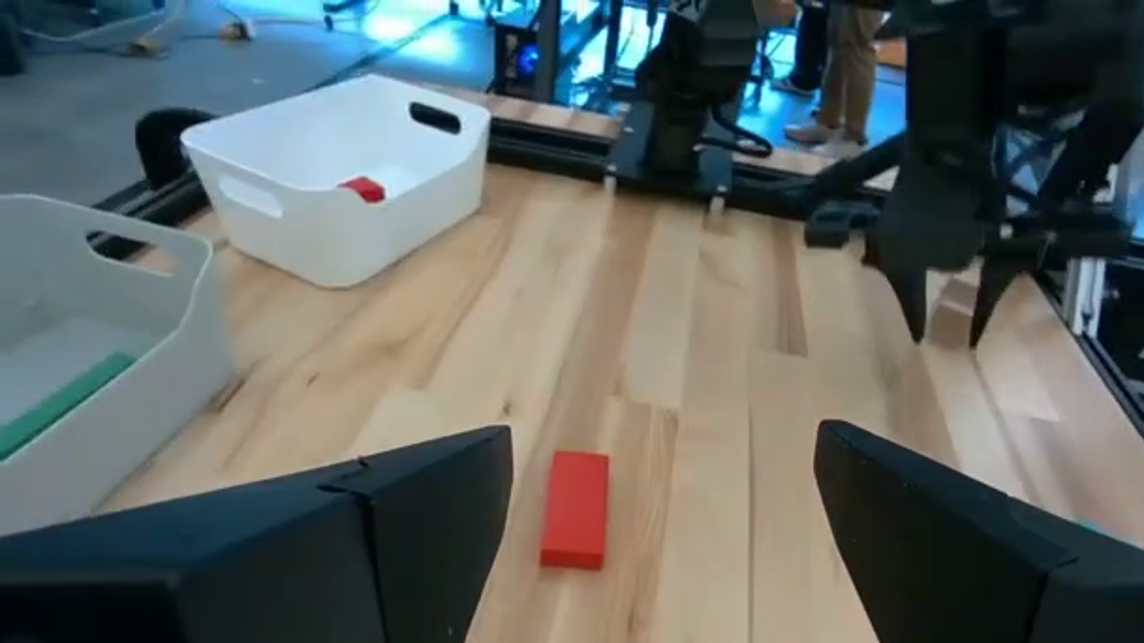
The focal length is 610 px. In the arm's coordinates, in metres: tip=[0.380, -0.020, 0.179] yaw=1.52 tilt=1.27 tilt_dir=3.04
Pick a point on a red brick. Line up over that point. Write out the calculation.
Red brick: pixel (575, 506)
Spot straight below the gripper: below the picture
Error right in the picture ≈ -0.002 m
Error up in the picture ≈ 0.116 m
Picture right, in the arm's axes = (cos(yaw), sin(yaw)) = (cos(1.52), sin(1.52)) = (0.051, 0.999)
Picture up, in the arm's axes = (-sin(yaw), cos(yaw)) = (-0.999, 0.051)
Move = error right × picture right + error up × picture up = -0.002 × (0.051, 0.999) + 0.116 × (-0.999, 0.051) = (-0.116, 0.004) m
New position = tip + move = (0.380, -0.020) + (-0.116, 0.004) = (0.264, -0.016) m
Length of the move = √((-0.116)² + 0.004²) = 0.116 m
Already lined up (within 0.02 m)? 0.116 ≥ 0.02, so no
